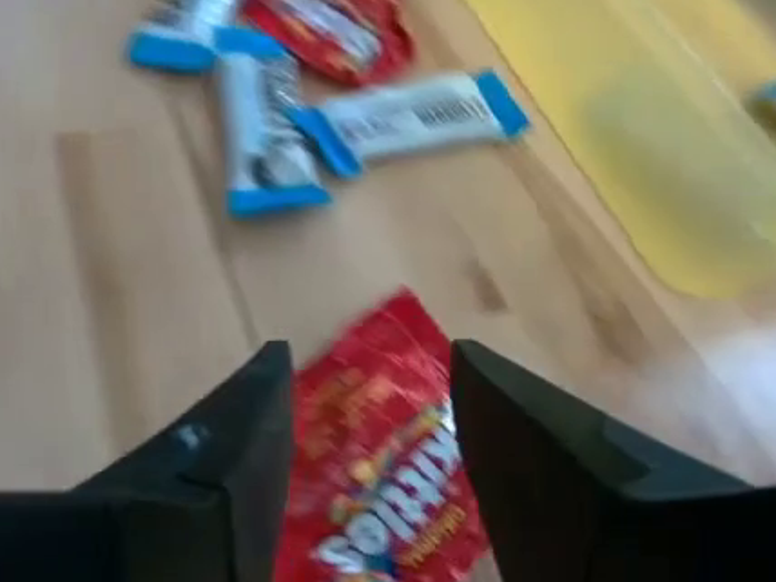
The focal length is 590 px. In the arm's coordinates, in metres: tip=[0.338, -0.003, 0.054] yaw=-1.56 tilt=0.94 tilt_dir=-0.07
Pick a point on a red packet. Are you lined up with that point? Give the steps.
Red packet: pixel (383, 535)
Where the gripper would land, going straight down: (344, 458)
Offset right in the image ≈ 0.010 m
Offset up in the image ≈ -0.018 m
Image right, in the arm's axes = (cos(yaw), sin(yaw)) = (cos(-1.56), sin(-1.56)) = (0.011, -1.000)
Image up, in the arm's axes = (-sin(yaw), cos(yaw)) = (1.000, 0.011)
Move = offset right * image right + offset up * image up = 0.010 * (0.011, -1.000) + (-0.018) * (1.000, 0.011) = (-0.018, -0.010) m
Goal = tip + move = (0.338, -0.003) + (-0.018, -0.010) = (0.320, -0.013) m
Length of the move = sqrt((-0.018)^2 + (-0.010)^2) = 0.021 m
Lined up (within 0.02 m)? 0.021 >= 0.02, so no
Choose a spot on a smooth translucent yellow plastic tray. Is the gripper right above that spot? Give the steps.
Smooth translucent yellow plastic tray: pixel (642, 55)
Where the gripper would land, going straight down: (344, 458)
Offset right in the image ≈ 0.151 m
Offset up in the image ≈ 0.204 m
Image right, in the arm's axes = (cos(yaw), sin(yaw)) = (cos(-1.56), sin(-1.56)) = (0.011, -1.000)
Image up, in the arm's axes = (-sin(yaw), cos(yaw)) = (1.000, 0.011)
Move = offset right * image right + offset up * image up = 0.151 * (0.011, -1.000) + 0.204 * (1.000, 0.011) = (0.206, -0.149) m
Goal = tip + move = (0.338, -0.003) + (0.206, -0.149) = (0.544, -0.152) m
Length of the move = sqrt(0.206^2 + (-0.149)^2) = 0.254 m
Lined up (within 0.02 m)? 0.254 >= 0.02, so no
